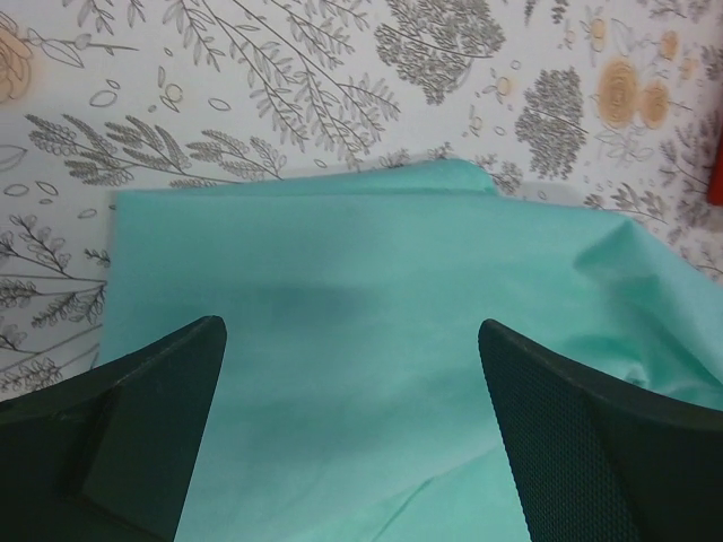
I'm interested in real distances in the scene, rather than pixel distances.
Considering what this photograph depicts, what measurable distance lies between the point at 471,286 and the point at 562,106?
124 mm

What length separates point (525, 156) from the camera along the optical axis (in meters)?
0.248

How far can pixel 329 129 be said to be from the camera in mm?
191

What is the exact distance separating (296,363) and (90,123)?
11.7cm

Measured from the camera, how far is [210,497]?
0.174 metres

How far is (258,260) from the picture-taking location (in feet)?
0.581

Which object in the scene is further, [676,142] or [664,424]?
[676,142]

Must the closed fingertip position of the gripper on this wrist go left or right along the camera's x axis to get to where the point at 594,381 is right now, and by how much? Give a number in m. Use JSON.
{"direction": "right", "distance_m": 0.051}

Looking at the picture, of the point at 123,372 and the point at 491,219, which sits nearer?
the point at 123,372

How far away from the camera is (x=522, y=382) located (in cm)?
11.1

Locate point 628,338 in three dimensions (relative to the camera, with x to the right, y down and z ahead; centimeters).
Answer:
(16.8, 3.8, 26.7)

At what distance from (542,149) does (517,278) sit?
79 millimetres

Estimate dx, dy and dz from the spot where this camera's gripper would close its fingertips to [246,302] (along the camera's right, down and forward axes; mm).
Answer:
(-41, -7, 29)

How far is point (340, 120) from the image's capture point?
19.3 cm

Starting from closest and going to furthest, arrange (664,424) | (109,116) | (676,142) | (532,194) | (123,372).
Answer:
(664,424) < (123,372) < (109,116) < (532,194) < (676,142)

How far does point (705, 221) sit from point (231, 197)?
37.7cm

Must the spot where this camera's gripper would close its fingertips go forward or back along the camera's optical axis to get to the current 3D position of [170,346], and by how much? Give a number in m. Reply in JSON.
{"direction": "back", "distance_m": 0.036}

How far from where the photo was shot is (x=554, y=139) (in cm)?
25.5

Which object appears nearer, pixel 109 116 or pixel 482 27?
pixel 109 116

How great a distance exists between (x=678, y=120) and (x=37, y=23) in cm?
37.1

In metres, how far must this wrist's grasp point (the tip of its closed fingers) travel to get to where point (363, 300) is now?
0.047

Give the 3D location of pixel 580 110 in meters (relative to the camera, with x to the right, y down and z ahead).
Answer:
(0.135, -0.098, 0.261)

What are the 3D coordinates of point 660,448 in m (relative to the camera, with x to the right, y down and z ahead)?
(0.043, 0.024, 0.061)

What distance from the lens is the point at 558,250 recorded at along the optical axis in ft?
0.784

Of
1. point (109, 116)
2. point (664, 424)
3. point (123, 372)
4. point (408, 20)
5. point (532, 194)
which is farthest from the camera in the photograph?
point (532, 194)

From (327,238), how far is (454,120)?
0.095 metres

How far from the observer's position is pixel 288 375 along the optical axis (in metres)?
0.186
